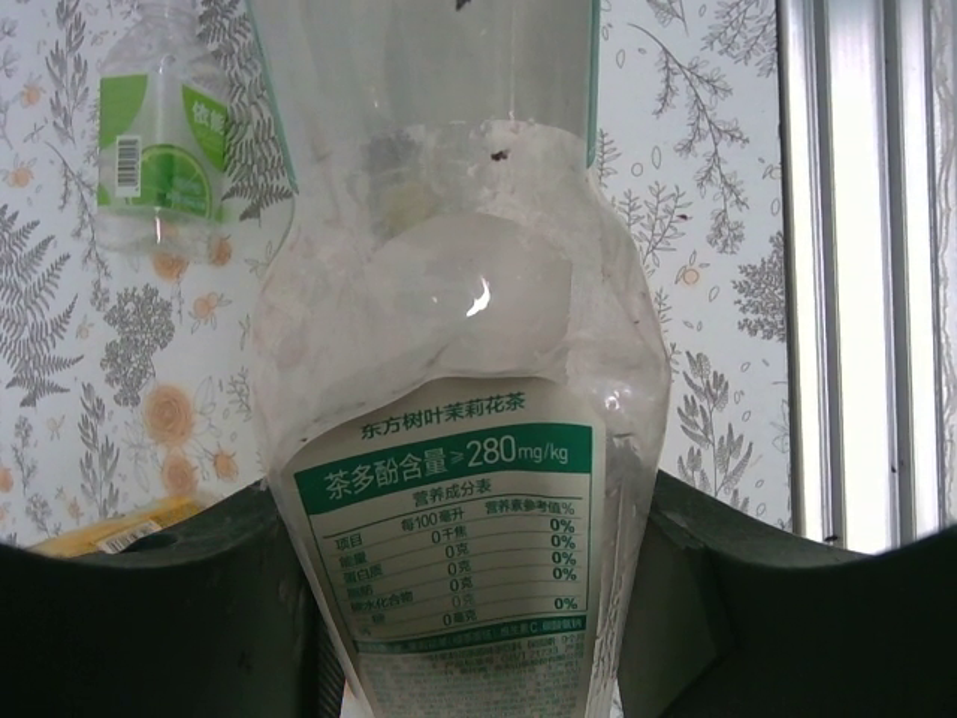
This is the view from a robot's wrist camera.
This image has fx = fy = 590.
Quick one: tapping the bottle at <165, 118> to move it nearer the green label at <527, 448>. left or right side, as seen in the image? -> Left
Towing the green-and-white label at <453, 501> and the bottle at <165, 118> away from the lens together, is the bottle at <165, 118> the trailing one? -> No
Is it true or false that the green-and-white label at <453, 501> lies on the side of the bottle at <165, 118> opposite the left? -> True
Which of the green label at <527, 448> or the bottle at <165, 118> would a ball rolled straight from the camera at constant speed hit first, if aimed at each in turn? -> The green label
Going from the bottom of the image toward the top, which do you get to later: the bottle at <165, 118> or the green label at <527, 448>? -> The bottle
If pixel rows were numbered from the bottom of the photo upward, which of the green-and-white label at <453, 501> or the bottle at <165, 118> would sit on a higher-numbered row? -> The bottle
